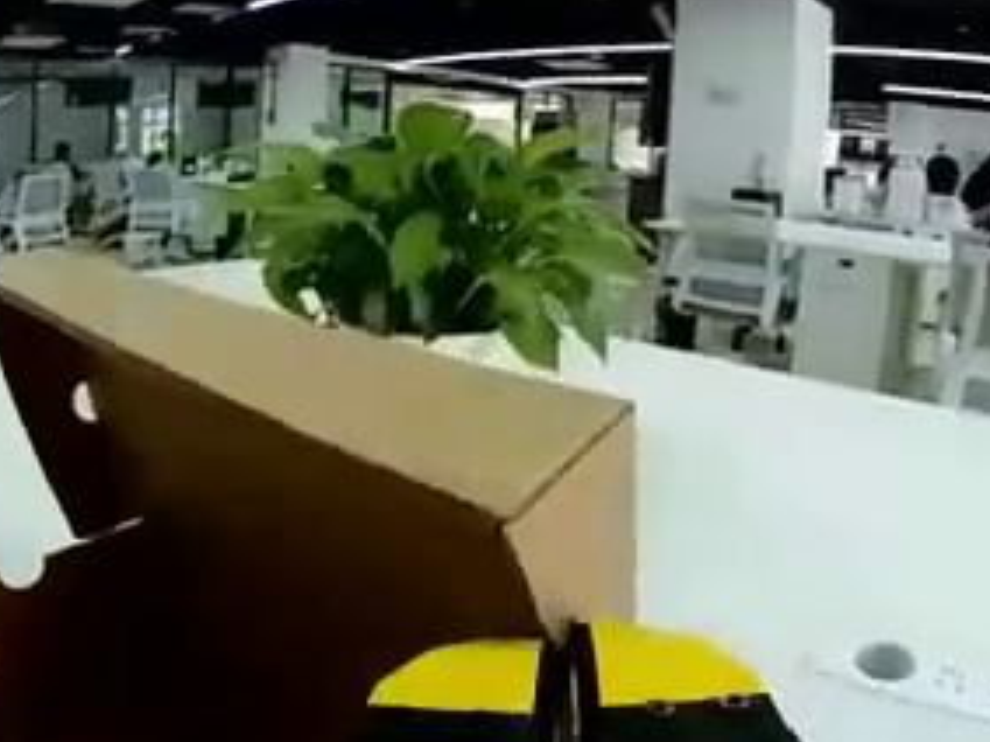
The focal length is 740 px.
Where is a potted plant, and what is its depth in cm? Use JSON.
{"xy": [428, 229], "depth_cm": 54.8}
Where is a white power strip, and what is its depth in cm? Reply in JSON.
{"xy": [886, 666], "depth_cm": 38.7}
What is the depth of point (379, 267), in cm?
60.5
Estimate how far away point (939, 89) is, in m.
5.38
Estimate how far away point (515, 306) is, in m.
0.59
